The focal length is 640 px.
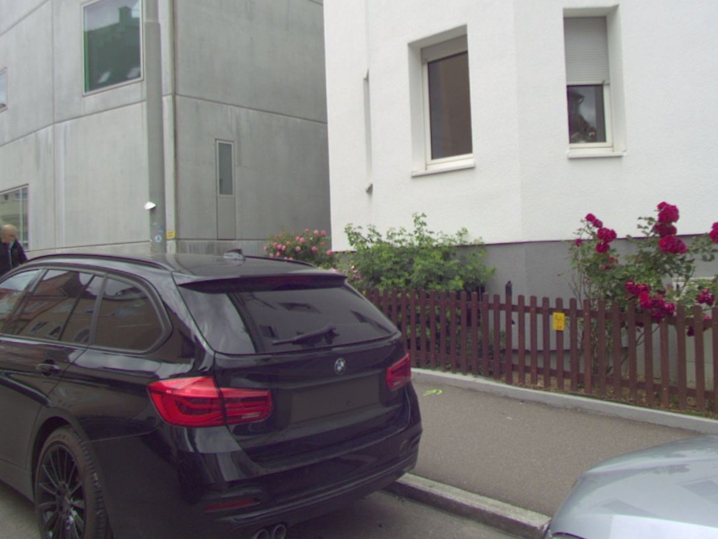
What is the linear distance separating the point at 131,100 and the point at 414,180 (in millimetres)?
8481

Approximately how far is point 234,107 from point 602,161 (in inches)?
369

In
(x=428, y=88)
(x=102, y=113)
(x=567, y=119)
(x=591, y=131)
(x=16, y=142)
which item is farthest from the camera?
(x=16, y=142)

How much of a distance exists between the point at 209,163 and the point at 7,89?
7.66m

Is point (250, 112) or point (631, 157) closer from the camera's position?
point (631, 157)

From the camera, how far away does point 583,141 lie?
275 inches

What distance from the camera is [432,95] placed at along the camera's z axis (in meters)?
7.84

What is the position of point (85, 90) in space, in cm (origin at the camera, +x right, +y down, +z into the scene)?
(-628, -398, 1443)

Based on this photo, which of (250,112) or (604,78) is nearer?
(604,78)

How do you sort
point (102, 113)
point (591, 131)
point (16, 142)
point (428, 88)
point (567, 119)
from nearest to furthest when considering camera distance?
point (567, 119) < point (591, 131) < point (428, 88) < point (102, 113) < point (16, 142)

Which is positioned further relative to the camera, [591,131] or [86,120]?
[86,120]

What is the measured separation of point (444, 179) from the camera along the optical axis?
7345 mm

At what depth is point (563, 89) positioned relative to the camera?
21.7 ft

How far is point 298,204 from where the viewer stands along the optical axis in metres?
15.4

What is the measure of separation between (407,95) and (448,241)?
1.82 metres

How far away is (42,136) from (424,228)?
39.0ft

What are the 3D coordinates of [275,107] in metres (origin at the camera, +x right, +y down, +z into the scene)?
(-1.98, -3.72, 14.89)

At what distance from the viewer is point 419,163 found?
25.4ft

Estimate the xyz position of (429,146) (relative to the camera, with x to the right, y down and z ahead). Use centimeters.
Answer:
(87, -148, 785)

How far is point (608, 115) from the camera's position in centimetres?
700

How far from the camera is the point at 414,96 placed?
770 cm

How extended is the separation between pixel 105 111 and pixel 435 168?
9303mm

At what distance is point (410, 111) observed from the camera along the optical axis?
302 inches
